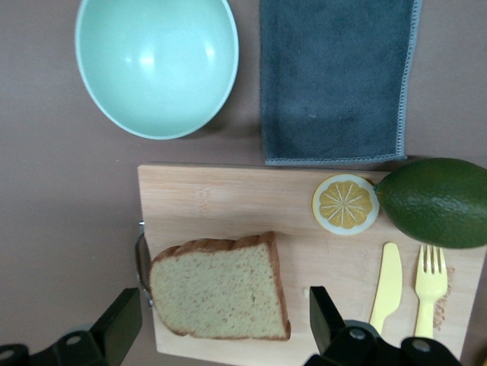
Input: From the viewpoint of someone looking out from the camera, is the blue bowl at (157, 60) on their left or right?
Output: left
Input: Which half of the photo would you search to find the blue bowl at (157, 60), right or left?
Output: left
